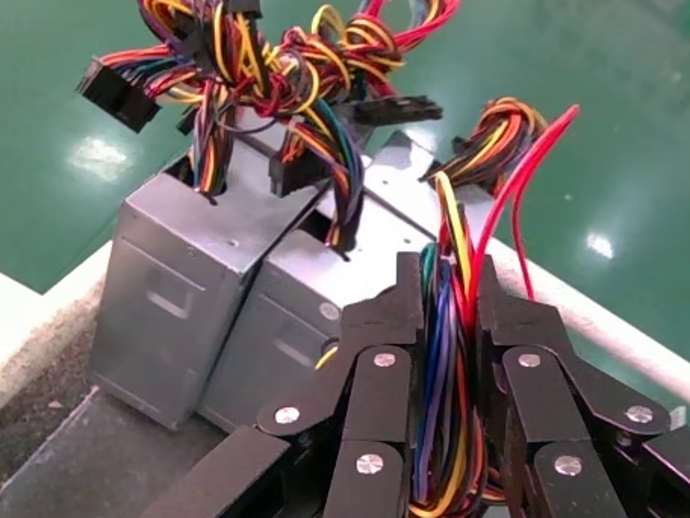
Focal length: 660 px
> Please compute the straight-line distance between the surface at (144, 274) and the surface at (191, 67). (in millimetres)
Around 114mm
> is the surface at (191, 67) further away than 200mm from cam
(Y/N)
Y
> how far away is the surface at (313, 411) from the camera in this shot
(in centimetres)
Around 10cm
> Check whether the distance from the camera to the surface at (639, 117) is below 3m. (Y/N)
Y
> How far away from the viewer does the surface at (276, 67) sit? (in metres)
Around 0.28m
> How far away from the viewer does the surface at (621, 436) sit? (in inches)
Around 4in
